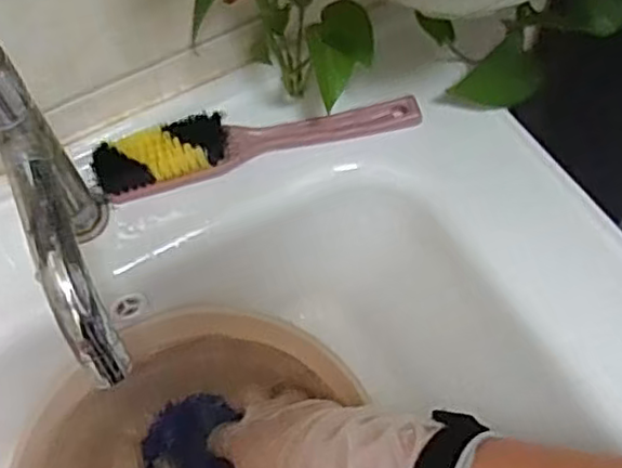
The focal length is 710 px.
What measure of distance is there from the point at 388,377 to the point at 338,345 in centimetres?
4.4

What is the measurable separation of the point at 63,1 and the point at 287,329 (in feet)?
0.830

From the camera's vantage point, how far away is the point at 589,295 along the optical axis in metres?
0.442

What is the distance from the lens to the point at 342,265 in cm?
53.2

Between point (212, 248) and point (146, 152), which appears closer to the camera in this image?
point (146, 152)

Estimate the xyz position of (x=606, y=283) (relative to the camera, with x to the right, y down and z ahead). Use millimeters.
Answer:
(173, 28, 440)

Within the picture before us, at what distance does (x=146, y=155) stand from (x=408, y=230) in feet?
0.611

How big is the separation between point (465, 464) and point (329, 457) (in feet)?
0.220

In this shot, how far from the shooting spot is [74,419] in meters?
0.466

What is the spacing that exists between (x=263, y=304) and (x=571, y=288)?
0.218m

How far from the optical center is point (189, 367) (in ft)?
1.666

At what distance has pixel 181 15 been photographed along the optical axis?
456 mm

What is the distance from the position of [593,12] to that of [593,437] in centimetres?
28.5

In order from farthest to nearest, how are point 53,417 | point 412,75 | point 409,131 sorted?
1. point 412,75
2. point 409,131
3. point 53,417

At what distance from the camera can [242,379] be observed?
515mm

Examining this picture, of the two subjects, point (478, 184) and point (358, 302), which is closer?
point (478, 184)

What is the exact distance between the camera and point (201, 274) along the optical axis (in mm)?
530

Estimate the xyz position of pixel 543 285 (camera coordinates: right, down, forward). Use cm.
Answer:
(14.1, 3.1, 45.2)

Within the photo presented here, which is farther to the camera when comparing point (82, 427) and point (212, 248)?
point (212, 248)

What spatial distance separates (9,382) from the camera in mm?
511

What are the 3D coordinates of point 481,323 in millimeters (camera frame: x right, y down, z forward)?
(110, 58, 480)

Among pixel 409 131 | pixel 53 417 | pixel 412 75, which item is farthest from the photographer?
pixel 412 75

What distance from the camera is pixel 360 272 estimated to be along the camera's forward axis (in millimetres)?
527
